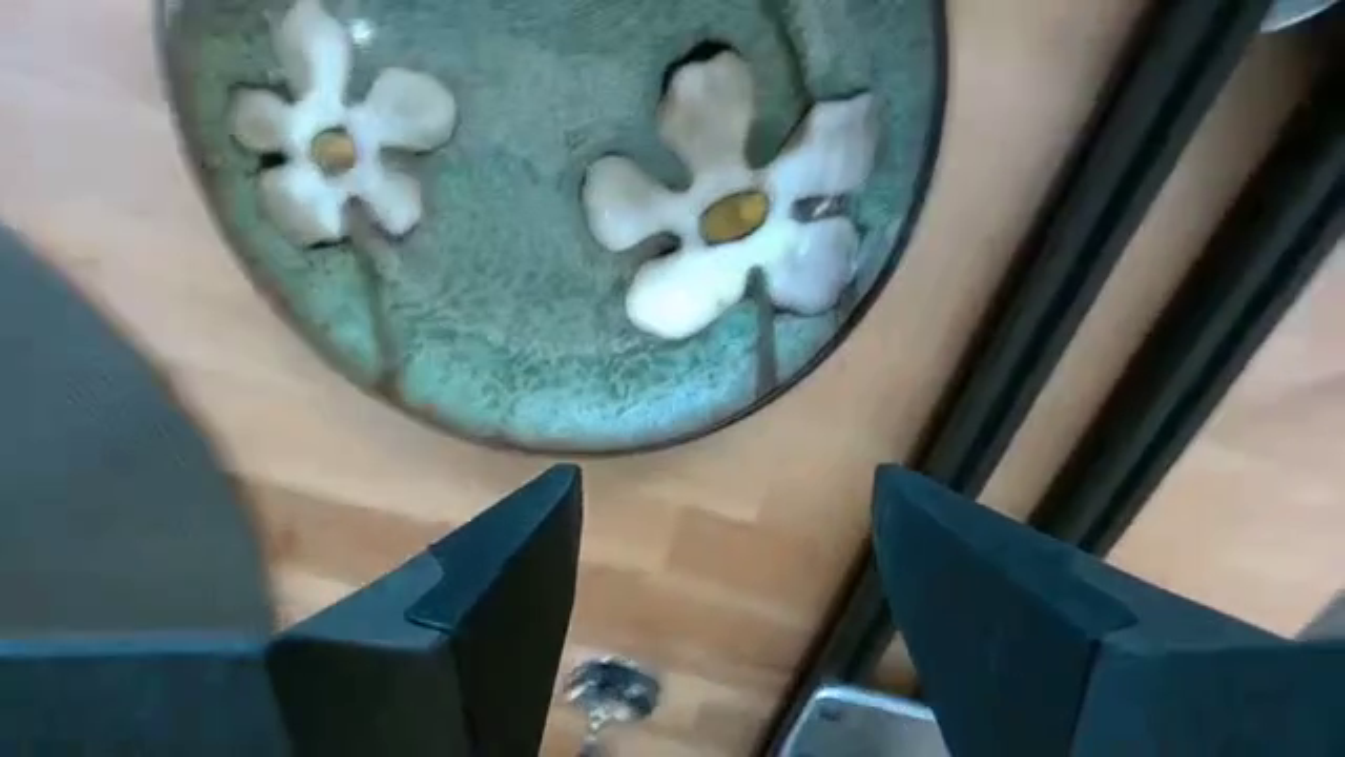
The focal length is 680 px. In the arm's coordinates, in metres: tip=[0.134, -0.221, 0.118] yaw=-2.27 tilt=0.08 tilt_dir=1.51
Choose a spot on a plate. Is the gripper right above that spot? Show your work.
Plate: at (549, 211)
Where the gripper would land: (730, 283)
Error right in the image ≈ -0.058 m
Error up in the image ≈ 0.023 m
Image right, in the arm's axes = (cos(yaw), sin(yaw)) = (cos(-2.27), sin(-2.27)) = (-0.644, -0.765)
Image up, in the arm's axes = (-sin(yaw), cos(yaw)) = (0.765, -0.644)
Move = error right * image right + error up * image up = -0.058 * (-0.644, -0.765) + 0.023 * (0.765, -0.644) = (0.055, 0.030) m
Target = tip + move = (0.134, -0.221) + (0.055, 0.030) = (0.189, -0.191) m
Distance to move = sqrt(0.055^2 + 0.030^2) = 0.063 m
Lined up (within 0.02 m)? 0.063 >= 0.02, so no
